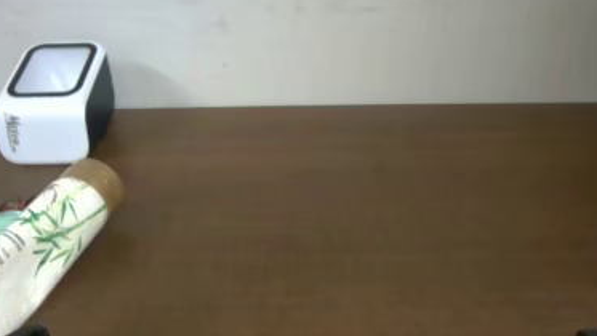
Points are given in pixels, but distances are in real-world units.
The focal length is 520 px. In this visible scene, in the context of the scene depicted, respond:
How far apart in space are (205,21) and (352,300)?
1.238 feet

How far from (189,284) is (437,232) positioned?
0.631 feet

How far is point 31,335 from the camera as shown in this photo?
8.9 centimetres

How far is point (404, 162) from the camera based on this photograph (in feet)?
1.666

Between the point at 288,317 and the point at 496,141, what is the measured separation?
1.065 feet

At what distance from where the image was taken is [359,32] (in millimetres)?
590

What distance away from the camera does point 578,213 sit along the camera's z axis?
0.425 m

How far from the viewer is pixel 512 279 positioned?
35.8cm

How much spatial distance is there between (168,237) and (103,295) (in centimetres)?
7.1

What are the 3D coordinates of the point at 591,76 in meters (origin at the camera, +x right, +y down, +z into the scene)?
(0.351, -0.110, 0.611)

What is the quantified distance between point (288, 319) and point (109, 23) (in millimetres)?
421

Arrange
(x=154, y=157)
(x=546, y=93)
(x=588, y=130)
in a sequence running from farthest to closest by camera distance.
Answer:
(x=546, y=93), (x=588, y=130), (x=154, y=157)

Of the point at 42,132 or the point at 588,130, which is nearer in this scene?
the point at 42,132

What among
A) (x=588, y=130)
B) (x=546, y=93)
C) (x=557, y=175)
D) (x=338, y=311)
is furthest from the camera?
(x=546, y=93)

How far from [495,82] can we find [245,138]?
1.005 feet

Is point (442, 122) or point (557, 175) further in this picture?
point (442, 122)

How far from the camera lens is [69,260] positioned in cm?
35.7

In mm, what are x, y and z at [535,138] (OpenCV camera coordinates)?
(253, -32, 548)

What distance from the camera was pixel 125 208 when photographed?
1.470 feet

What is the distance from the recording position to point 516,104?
2.056ft

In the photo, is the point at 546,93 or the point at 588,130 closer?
the point at 588,130

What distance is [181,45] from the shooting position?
600mm

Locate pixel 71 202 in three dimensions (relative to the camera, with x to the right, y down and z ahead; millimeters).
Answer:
(-160, 24, 368)
